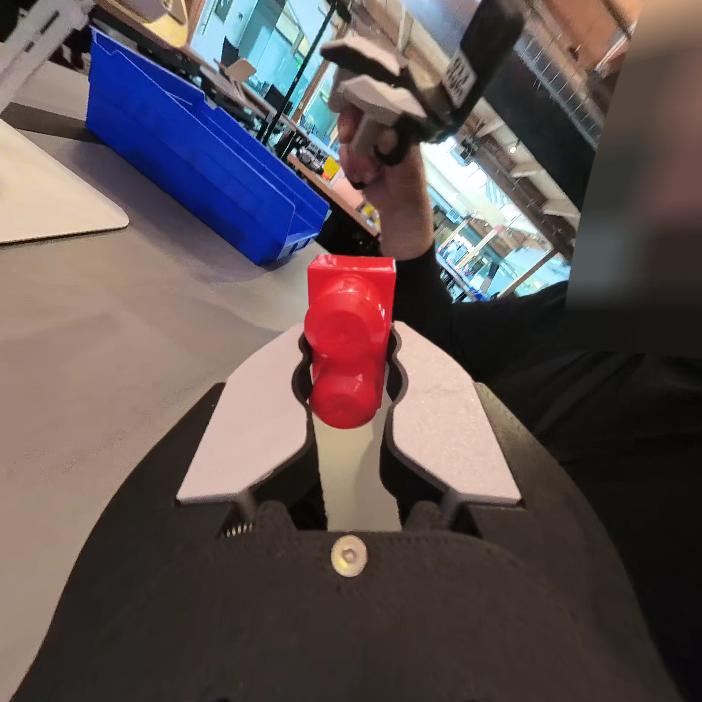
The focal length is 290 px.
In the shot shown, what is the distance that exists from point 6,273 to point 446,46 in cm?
473.0

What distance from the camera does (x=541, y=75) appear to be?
2.83 m

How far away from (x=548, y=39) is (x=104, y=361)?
13.949ft

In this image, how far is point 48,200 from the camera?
9.70 inches

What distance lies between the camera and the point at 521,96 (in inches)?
128.50

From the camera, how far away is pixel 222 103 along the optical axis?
106.71 inches

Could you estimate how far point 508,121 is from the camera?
11.438ft

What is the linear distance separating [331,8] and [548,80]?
2.19 meters

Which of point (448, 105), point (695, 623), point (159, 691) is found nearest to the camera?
point (159, 691)

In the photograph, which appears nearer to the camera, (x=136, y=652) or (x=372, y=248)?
(x=136, y=652)

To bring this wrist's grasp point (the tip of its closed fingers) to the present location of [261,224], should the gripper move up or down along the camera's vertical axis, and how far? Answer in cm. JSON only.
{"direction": "up", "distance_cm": 15.6}

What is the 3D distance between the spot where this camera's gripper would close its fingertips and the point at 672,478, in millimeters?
253

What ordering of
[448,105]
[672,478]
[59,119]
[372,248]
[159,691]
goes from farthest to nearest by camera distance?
[372,248], [59,119], [448,105], [672,478], [159,691]

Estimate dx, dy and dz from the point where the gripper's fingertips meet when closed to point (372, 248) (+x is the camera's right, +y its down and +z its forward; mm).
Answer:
(131, -626, 1685)

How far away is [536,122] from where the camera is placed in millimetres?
3372

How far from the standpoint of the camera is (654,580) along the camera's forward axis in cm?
18.3

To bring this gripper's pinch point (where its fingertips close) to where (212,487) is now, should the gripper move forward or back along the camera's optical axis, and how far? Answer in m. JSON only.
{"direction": "back", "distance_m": 0.080}

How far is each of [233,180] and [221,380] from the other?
0.27 meters

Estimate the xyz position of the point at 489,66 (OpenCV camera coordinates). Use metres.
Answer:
(0.127, -0.261, 0.270)

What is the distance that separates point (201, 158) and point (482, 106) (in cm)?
627.3

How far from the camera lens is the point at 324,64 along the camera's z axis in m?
4.95

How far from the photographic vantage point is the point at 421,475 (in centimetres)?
6.5

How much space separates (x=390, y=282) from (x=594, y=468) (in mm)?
257

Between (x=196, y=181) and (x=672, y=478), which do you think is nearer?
(x=672, y=478)

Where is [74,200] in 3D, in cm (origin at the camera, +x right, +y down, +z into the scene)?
(-25.1, -13.6, 26.7)

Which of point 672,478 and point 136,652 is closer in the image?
point 136,652

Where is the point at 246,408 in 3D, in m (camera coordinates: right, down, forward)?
(-0.029, 0.016, 0.082)
